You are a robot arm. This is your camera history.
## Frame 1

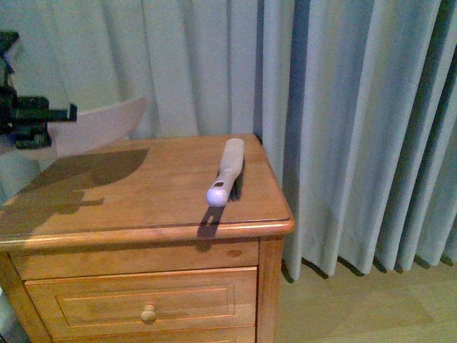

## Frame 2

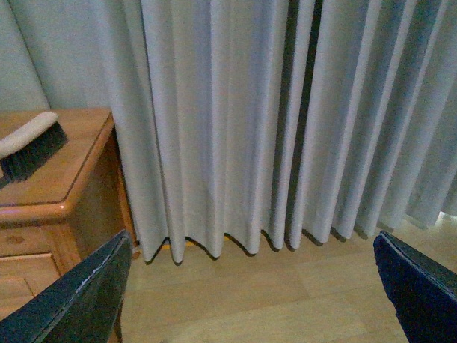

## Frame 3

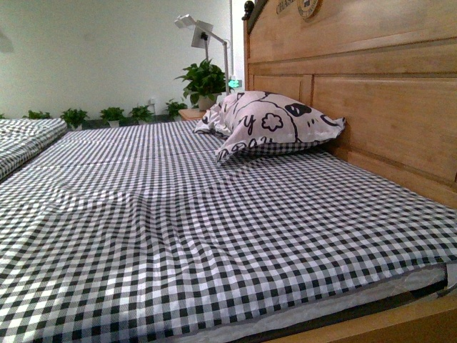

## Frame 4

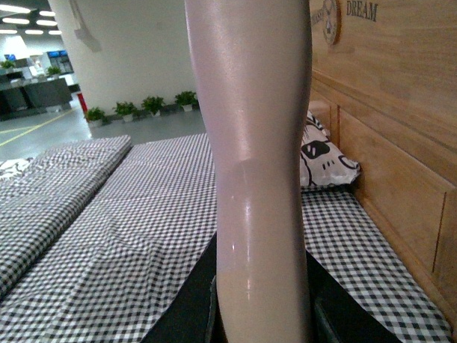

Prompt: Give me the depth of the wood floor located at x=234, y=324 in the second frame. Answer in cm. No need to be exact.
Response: 79

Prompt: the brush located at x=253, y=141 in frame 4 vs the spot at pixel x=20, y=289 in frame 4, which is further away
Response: spot at pixel x=20, y=289 in frame 4

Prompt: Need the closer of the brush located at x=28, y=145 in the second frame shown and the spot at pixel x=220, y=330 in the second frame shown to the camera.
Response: brush located at x=28, y=145 in the second frame shown

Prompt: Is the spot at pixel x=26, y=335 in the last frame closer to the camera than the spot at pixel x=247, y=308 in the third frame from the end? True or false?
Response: true

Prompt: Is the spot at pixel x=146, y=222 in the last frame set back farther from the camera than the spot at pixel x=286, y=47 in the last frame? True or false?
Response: true

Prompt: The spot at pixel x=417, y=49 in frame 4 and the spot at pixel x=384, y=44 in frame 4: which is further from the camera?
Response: spot at pixel x=384, y=44 in frame 4

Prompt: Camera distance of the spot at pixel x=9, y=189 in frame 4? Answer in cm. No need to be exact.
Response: 124

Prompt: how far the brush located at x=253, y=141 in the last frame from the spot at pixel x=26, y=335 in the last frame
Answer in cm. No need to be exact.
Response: 82

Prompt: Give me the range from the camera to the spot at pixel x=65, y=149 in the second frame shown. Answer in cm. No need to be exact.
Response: 55

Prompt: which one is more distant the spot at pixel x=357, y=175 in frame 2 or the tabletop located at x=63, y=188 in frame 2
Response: spot at pixel x=357, y=175 in frame 2

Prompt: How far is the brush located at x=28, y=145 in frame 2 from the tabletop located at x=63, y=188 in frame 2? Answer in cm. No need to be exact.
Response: 14

